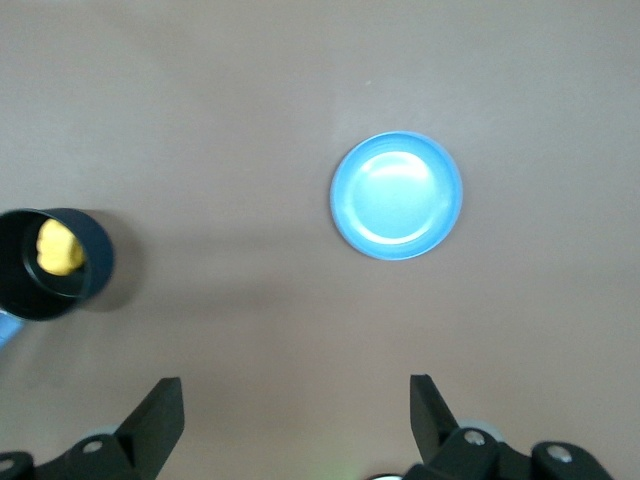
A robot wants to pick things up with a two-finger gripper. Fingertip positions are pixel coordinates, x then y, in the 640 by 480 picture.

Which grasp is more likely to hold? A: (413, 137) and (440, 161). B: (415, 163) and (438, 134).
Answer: B

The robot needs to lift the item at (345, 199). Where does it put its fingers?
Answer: [[368, 260], [380, 232]]

